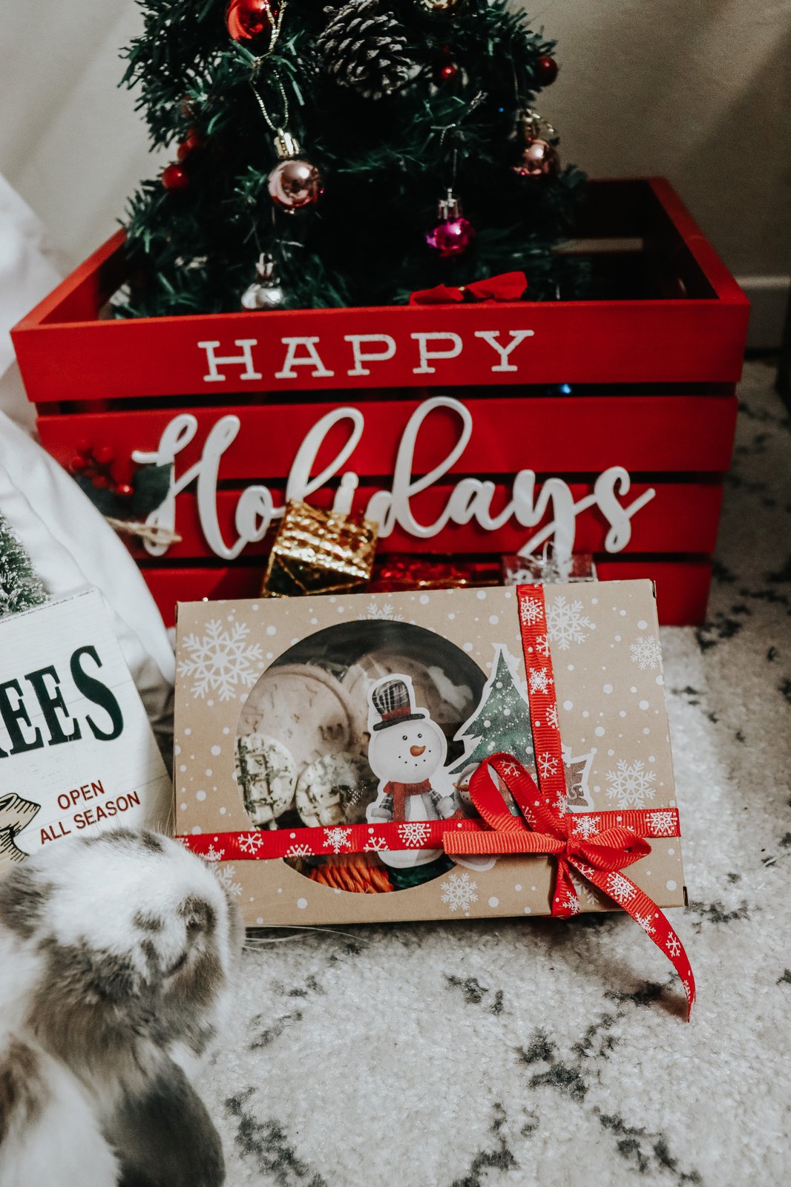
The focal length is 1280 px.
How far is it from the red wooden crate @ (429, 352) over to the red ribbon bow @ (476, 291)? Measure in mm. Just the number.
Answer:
51
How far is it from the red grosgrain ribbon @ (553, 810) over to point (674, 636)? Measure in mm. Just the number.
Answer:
231
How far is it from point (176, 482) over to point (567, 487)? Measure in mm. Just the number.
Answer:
244
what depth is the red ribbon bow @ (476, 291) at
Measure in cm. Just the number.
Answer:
76.7
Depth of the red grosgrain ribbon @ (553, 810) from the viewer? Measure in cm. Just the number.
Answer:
65.6
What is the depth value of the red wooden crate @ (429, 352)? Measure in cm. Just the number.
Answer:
75.2
